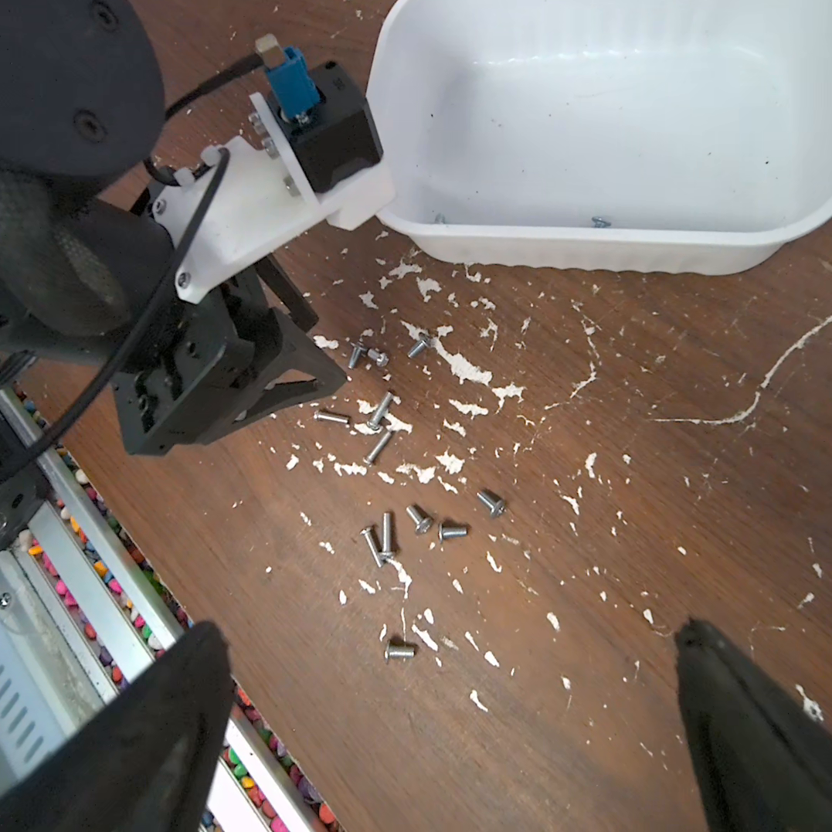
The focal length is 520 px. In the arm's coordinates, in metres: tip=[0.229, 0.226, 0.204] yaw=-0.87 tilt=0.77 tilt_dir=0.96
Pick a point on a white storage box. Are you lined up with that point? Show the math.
White storage box: pixel (620, 97)
Going straight down, the gripper lands at: (535, 565)
Offset right in the picture ≈ 0.063 m
Offset up in the picture ≈ 0.261 m
Picture right, in the arm's axes = (cos(yaw), sin(yaw)) = (cos(-0.87), sin(-0.87)) = (0.645, -0.764)
Picture up, in the arm's axes = (-sin(yaw), cos(yaw)) = (0.764, 0.645)
Move = offset right * picture right + offset up * picture up = 0.063 * (0.645, -0.764) + 0.261 * (0.764, 0.645) = (0.240, 0.120) m
Goal = tip + move = (0.229, 0.226) + (0.240, 0.120) = (0.469, 0.346) m
Distance to move = sqrt(0.240^2 + 0.120^2) = 0.268 m
Lined up (within 0.02 m)? 0.268 >= 0.02, so no
